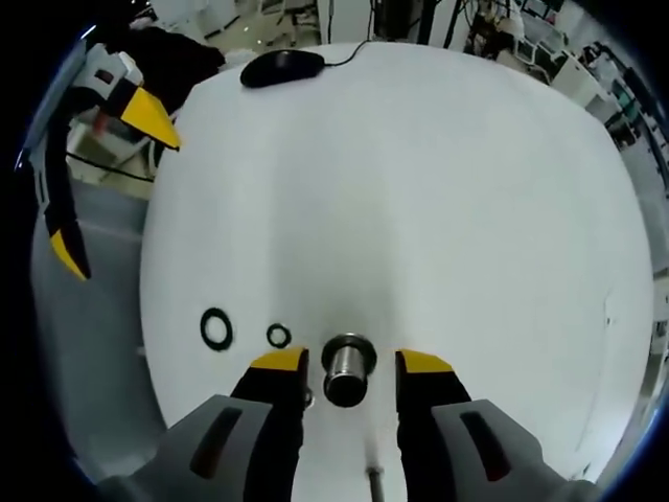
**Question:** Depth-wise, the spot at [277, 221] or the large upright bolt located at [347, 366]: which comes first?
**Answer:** The large upright bolt located at [347, 366]

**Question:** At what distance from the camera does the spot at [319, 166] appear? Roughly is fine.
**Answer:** About 0.18m

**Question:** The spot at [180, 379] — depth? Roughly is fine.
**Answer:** About 0.14m

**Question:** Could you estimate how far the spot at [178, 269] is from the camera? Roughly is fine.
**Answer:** About 0.17m

